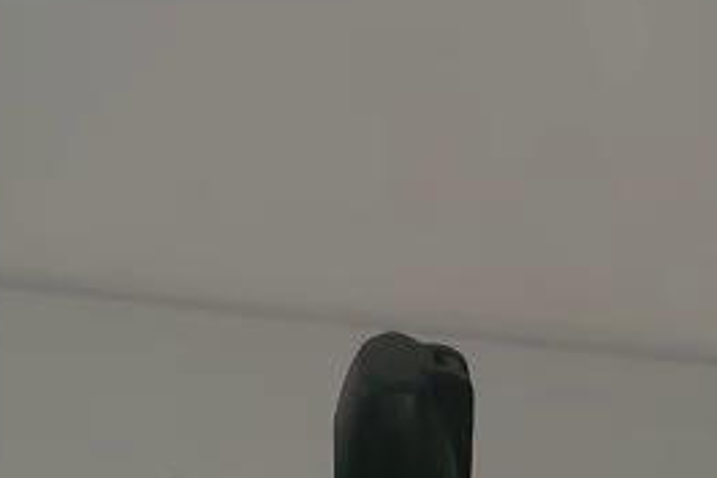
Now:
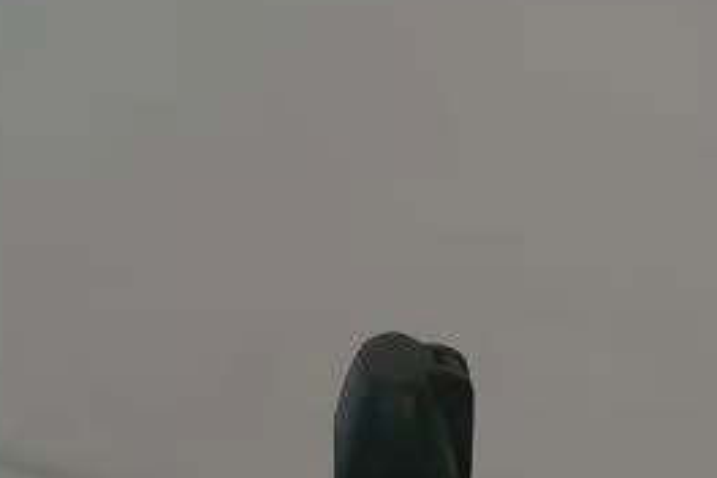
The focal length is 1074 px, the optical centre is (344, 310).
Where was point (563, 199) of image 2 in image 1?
out of view
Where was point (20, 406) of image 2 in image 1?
out of view
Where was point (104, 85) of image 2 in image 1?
out of view
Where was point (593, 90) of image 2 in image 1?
out of view
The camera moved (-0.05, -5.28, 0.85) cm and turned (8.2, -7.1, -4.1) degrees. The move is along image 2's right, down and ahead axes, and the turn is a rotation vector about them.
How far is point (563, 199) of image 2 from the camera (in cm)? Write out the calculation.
Match in image 1: out of view, so can't triangulate
Depth ≈ 51.8 cm
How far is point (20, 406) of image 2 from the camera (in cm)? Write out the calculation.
Match in image 1: out of view, so can't triangulate
Depth ≈ 69.5 cm
